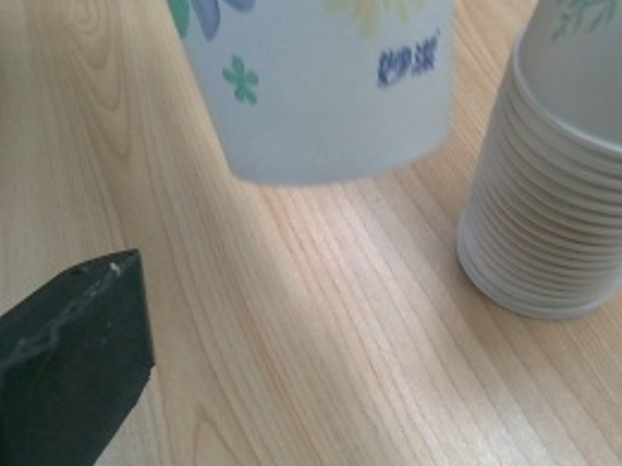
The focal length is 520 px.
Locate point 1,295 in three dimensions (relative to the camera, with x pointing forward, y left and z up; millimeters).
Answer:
(235, 133, -27)

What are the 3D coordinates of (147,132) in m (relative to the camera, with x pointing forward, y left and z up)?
(0.285, 0.086, 0.053)

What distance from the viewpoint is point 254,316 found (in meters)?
0.219

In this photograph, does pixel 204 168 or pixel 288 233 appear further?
pixel 204 168

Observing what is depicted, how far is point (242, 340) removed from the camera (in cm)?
21.4

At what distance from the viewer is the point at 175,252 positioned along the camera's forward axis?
241mm

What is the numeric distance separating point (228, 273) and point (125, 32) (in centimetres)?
19.6

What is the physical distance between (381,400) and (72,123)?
221 millimetres

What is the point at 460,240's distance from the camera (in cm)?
22.3

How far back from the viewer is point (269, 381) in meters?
0.203

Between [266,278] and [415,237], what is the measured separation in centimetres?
6.9

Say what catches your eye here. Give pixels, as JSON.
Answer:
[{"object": "held cup", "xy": [328, 58]}]

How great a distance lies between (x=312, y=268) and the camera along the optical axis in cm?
23.0

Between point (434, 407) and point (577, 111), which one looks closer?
point (577, 111)

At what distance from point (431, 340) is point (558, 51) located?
121mm

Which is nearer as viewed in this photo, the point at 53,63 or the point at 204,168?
the point at 204,168

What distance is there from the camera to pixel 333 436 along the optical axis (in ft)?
0.623

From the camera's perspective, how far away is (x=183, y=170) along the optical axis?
0.878ft
